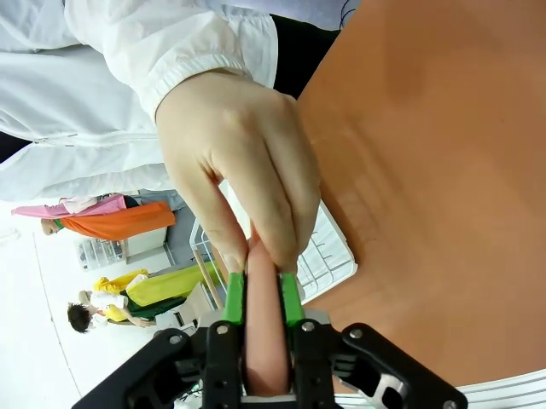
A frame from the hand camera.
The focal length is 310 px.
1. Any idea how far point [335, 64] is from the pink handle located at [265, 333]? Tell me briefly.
The distance of point [335, 64] from the pink handle located at [265, 333] is about 46.5 centimetres.
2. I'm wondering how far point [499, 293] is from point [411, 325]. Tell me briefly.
The Euclidean distance from point [411, 325] to point [499, 293] measures 17.7 centimetres.
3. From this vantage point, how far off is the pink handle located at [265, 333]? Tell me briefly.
From the lens, the pink handle located at [265, 333] is about 11.0 centimetres away.
